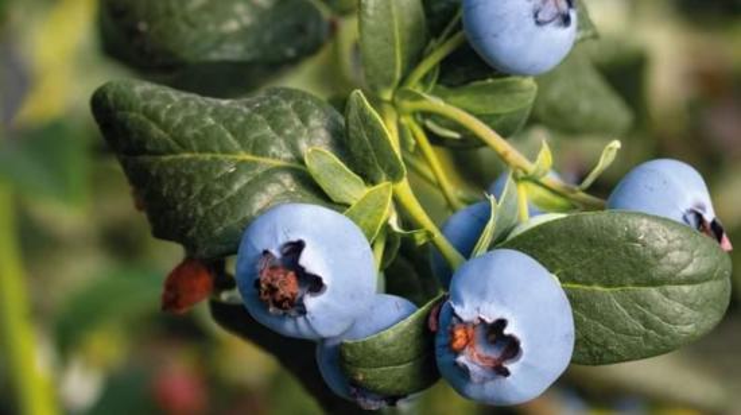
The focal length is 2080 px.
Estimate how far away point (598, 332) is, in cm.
22.8
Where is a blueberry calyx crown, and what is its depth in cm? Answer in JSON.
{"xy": [484, 345], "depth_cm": 21.3}
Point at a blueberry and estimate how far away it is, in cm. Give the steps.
Location: (504, 329)
Endpoints: (493, 403), (515, 251)
Span in pixels = √((515 - 493)² + (403 - 251)²) = 154 px
Real span ≈ 1.6 cm
Distance from the camera = focal length × real span / span in pixels = 2080 × 1.6 / 154 = 21.6 cm
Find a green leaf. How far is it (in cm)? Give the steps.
Location: (213, 156)
Endpoints: (111, 146), (340, 154)
Span in pixels = √((340 - 111)² + (154 - 146)²) = 229 px
Real span ≈ 2.6 cm
Distance from the camera = focal length × real span / span in pixels = 2080 × 2.6 / 229 = 23.6 cm
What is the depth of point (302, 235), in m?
0.213
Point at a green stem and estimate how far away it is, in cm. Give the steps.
Location: (503, 148)
Endpoints: (398, 103), (602, 208)
Span in pixels = √((602 - 398)² + (208 - 103)²) = 229 px
Real span ≈ 2.7 cm
Distance from the camera = focal length × real span / span in pixels = 2080 × 2.7 / 229 = 24.5 cm
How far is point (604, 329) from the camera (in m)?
0.229
